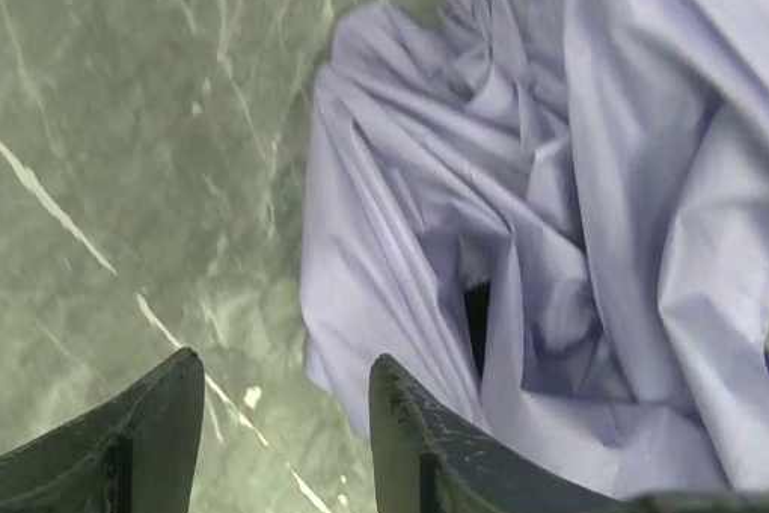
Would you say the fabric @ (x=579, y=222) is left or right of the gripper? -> right
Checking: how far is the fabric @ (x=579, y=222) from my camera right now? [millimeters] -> 211
